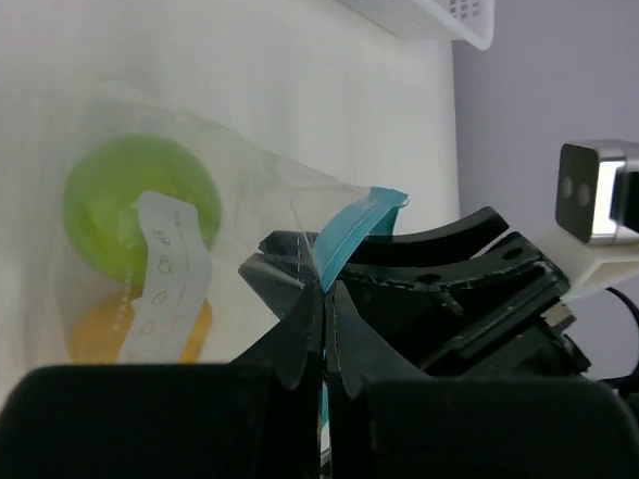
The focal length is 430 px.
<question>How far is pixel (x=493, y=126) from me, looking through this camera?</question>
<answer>I'd estimate 674 millimetres.</answer>
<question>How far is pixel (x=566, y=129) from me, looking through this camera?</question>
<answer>I'd estimate 610 millimetres.</answer>
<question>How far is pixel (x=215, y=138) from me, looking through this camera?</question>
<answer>I'd estimate 343 millimetres.</answer>
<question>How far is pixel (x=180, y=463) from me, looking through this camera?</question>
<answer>I'd estimate 30 millimetres.</answer>
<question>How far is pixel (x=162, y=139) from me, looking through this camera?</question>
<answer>I'd estimate 308 millimetres.</answer>
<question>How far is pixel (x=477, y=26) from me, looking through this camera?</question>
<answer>I'd estimate 514 millimetres.</answer>
